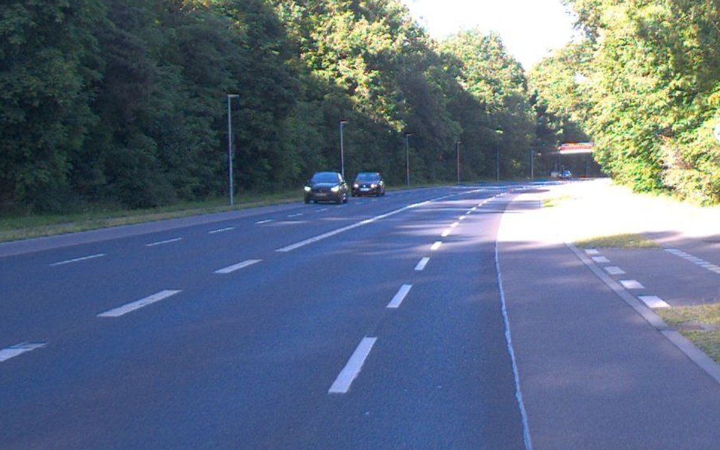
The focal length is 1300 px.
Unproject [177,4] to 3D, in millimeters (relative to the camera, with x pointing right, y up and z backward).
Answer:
(-10215, 11857, -74028)

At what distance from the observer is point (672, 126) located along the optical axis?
50275mm

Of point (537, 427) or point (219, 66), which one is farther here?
point (219, 66)

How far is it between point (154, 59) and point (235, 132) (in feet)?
36.7

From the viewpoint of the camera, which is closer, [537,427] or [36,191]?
[537,427]

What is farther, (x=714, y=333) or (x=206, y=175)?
(x=206, y=175)

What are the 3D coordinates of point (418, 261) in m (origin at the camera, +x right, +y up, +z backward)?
(1.02, -0.60, -22.68)

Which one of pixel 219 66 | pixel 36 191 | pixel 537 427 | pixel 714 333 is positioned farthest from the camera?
pixel 219 66

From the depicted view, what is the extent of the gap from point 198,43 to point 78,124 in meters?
27.1

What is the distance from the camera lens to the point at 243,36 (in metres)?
70.9

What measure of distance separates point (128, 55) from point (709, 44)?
899 inches

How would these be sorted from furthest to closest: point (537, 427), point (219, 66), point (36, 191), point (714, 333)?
point (219, 66)
point (36, 191)
point (714, 333)
point (537, 427)

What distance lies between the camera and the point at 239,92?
76.1m

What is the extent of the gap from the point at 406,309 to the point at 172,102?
44.8 m

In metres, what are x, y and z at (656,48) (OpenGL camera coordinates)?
(11.98, 6.78, -51.35)

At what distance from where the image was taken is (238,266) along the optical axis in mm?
21333

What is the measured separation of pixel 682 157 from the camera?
5491 cm

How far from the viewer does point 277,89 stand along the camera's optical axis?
247 feet

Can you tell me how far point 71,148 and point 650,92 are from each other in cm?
2235

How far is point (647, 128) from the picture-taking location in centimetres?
5905

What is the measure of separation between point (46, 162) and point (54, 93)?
3.03 metres

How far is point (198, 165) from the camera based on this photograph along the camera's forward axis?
66631mm

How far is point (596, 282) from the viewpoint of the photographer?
1890cm
